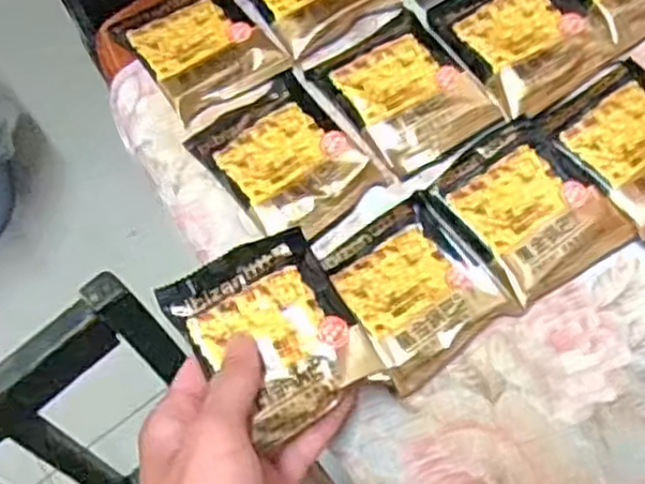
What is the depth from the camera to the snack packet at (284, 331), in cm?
37.1
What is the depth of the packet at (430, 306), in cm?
40.8
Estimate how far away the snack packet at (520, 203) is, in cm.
42.3
